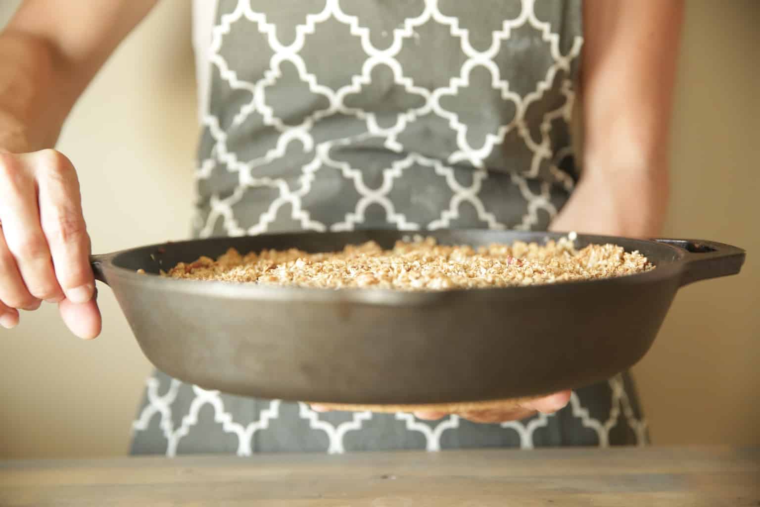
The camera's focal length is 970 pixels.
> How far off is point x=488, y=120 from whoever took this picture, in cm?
78.4 centimetres.
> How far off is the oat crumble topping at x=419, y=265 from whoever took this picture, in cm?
57.6 centimetres.
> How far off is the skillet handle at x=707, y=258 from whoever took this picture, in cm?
52.2 centimetres.
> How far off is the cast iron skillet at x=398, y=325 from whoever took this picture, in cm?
43.4 centimetres.
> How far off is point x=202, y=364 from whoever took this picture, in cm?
47.4 centimetres.
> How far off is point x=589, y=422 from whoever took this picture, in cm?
77.6 centimetres.
